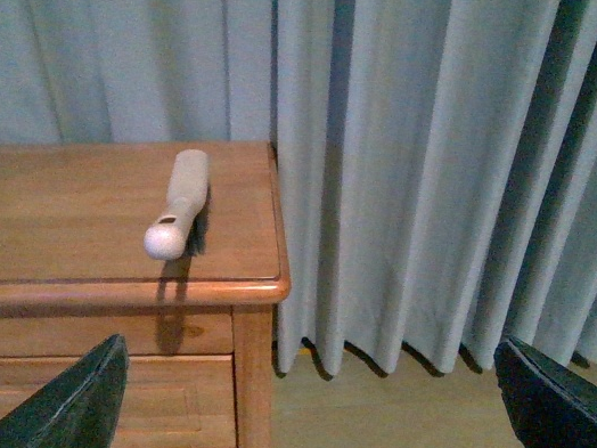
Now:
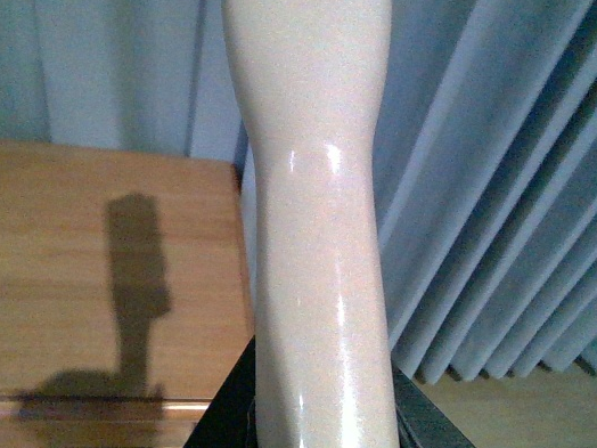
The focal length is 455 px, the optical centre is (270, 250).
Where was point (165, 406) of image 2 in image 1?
[196, 284]
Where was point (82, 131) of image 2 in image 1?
[140, 130]
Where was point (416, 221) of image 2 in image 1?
[461, 186]
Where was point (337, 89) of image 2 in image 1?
out of view
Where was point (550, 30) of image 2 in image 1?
out of view
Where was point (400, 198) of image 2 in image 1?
[437, 158]
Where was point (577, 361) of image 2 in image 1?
out of view
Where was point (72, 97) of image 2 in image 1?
[130, 100]
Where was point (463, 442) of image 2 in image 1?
on the gripper
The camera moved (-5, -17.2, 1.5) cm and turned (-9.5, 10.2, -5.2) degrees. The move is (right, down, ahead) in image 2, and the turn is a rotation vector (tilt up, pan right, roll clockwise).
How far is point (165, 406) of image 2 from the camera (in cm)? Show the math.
Match in image 1: (196, 284)
Lens distortion: small
Without the rotation = (196, 284) rotated by (9.5, -10.2, 5.2) degrees = (110, 197)
Parallax in y = 197 - 406 = -209 px
Pixels from centre = 197 - 250 = -53 px
Depth = (focal length × move down - pixels from centre × move ahead) / parallax = (455 × (-17.2) - (-53) × 1.5) / (-209) = (-7826 - (-79.5)) / (-209) = -7746.5 / (-209) = 37.1 cm
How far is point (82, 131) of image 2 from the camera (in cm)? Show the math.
Match in image 1: (140, 130)
Lens distortion: small
Without the rotation = (140, 130) rotated by (9.5, -10.2, 5.2) degrees = (52, 15)
Parallax in y = 15 - 131 = -116 px
Pixels from centre = 15 - 250 = -235 px
Depth = (focal length × move down - pixels from centre × move ahead) / parallax = (455 × (-17.2) - (-235) × 1.5) / (-116) = (-7826 - (-352.5)) / (-116) = -7473.5 / (-116) = 64.4 cm
